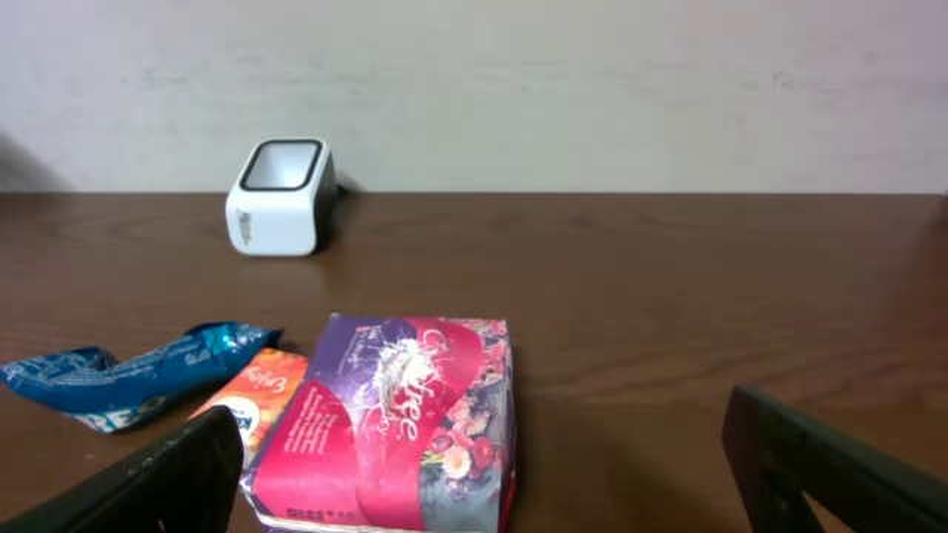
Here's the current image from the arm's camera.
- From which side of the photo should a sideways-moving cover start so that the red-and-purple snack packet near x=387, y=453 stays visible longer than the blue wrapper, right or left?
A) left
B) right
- A
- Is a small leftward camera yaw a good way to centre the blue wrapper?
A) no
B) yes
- B
